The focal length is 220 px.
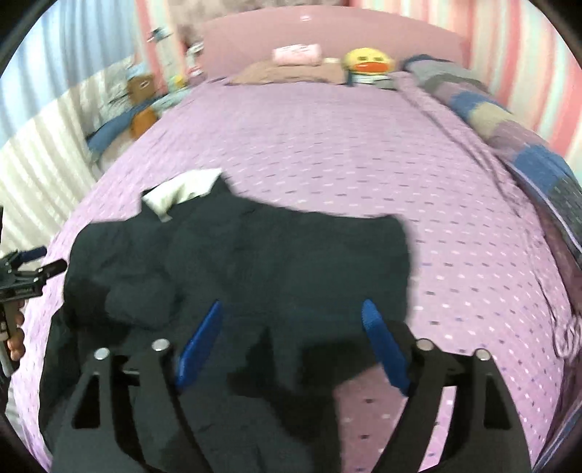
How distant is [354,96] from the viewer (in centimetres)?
81.3

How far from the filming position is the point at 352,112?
27.45 inches

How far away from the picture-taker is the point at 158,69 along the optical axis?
1.32 m

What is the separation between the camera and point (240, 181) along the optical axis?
0.49 metres

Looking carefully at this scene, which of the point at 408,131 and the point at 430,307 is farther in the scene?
the point at 408,131

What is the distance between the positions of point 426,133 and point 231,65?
53.96 inches

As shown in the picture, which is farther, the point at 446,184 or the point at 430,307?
the point at 446,184

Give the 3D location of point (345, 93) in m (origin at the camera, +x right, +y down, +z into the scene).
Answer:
(0.269, -0.653, 0.844)

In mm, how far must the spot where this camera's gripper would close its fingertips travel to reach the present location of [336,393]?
190

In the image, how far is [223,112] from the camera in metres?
0.77

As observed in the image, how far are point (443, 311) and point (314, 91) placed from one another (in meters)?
0.98

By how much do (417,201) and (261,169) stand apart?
0.35 meters

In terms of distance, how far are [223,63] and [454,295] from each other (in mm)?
1788

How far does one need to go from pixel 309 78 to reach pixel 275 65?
0.931 feet

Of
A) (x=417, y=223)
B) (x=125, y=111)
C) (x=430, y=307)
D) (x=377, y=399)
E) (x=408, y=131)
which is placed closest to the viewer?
(x=377, y=399)

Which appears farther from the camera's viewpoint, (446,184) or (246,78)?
(246,78)

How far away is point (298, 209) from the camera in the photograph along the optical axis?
0.42 metres

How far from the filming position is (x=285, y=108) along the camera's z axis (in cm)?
74.0

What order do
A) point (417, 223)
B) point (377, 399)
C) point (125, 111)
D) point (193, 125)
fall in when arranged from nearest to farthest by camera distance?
point (377, 399), point (417, 223), point (193, 125), point (125, 111)

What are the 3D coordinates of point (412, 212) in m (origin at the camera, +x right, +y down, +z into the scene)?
(0.247, -0.050, 0.393)

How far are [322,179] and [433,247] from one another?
0.873ft

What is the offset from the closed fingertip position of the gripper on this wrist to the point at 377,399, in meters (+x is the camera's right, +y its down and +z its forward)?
(0.114, 0.166, 0.084)

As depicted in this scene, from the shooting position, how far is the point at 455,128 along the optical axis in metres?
0.57

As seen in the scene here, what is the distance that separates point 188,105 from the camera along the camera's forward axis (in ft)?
3.02

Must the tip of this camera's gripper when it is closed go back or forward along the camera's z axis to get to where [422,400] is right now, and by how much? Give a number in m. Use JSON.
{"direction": "back", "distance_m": 0.083}

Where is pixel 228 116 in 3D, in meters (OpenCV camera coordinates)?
(-0.213, -0.455, 0.739)

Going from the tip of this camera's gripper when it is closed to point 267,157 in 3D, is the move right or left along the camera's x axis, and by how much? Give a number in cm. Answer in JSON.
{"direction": "left", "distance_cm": 4.7}
